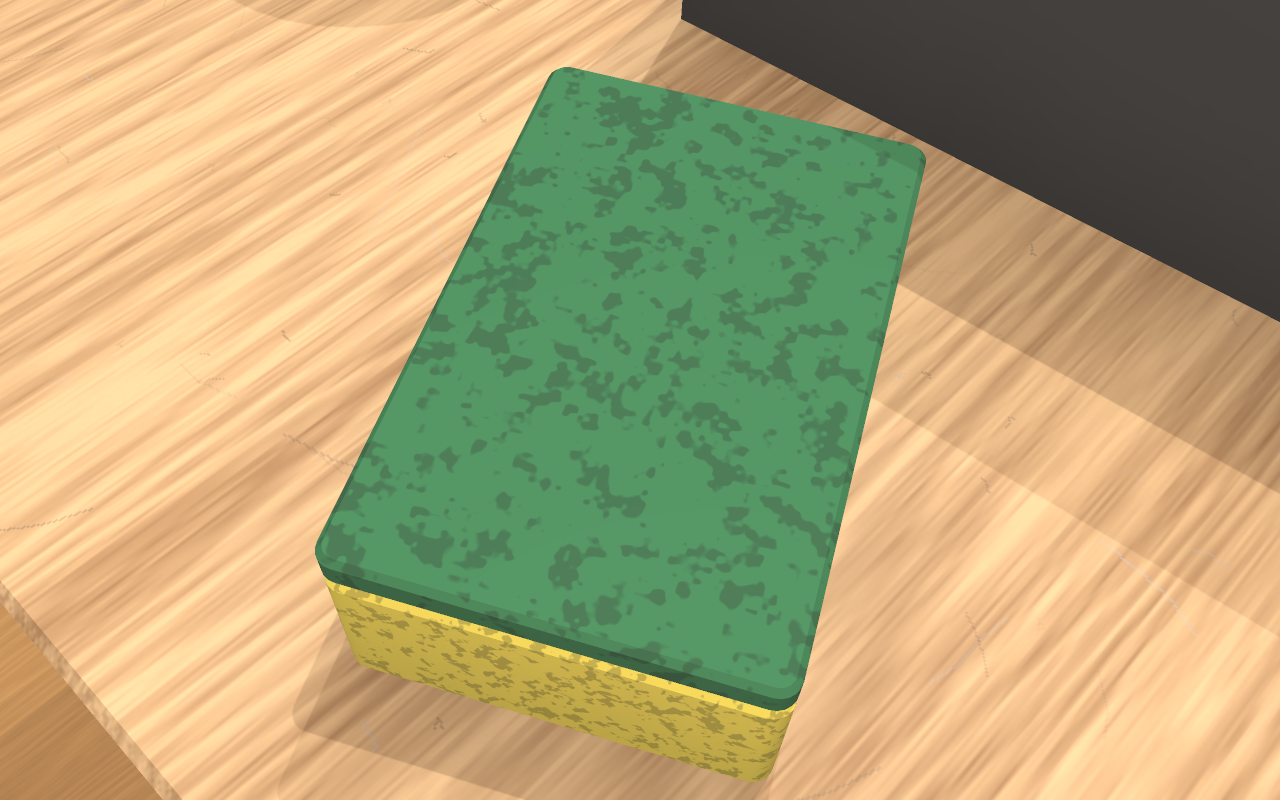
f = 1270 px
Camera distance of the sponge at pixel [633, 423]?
17.7 centimeters

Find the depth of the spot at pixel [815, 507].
17.0 centimeters

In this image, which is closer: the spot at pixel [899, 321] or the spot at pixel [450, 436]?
The spot at pixel [450, 436]

